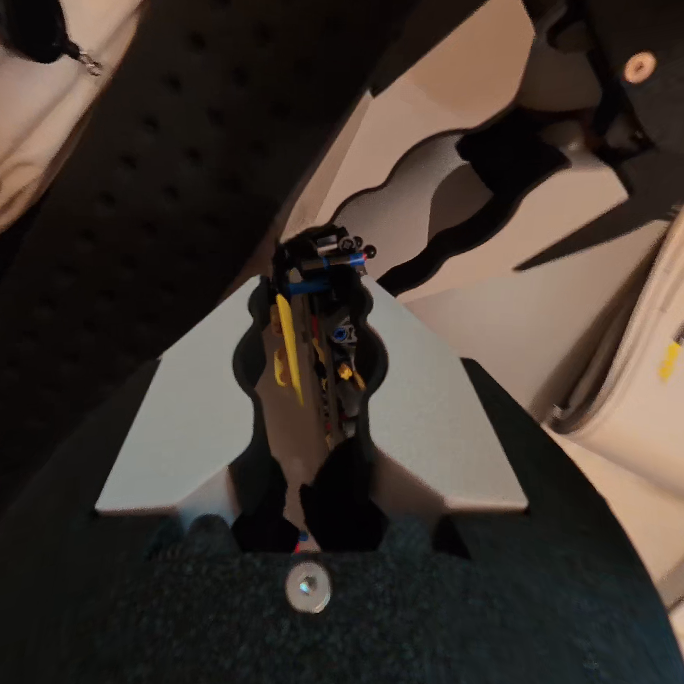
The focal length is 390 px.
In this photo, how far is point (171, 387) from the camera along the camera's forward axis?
0.084 metres

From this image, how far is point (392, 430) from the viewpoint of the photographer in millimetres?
78

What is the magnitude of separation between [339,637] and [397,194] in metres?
0.217

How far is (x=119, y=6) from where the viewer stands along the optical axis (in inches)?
7.10

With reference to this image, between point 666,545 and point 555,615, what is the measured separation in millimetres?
409

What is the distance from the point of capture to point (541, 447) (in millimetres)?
76

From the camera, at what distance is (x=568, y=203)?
0.419ft

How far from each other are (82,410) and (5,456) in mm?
56

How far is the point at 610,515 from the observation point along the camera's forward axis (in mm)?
67

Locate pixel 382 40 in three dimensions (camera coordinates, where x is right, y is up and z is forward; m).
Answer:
(0.019, 0.147, 0.180)

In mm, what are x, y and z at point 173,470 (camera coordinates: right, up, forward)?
(-30, -22, 68)

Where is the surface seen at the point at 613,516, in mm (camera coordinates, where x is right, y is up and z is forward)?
(42, -27, 66)

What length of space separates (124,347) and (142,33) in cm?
15.5

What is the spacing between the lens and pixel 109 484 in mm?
65

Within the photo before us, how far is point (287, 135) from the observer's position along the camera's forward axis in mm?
187

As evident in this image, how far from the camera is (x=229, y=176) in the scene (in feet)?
0.618
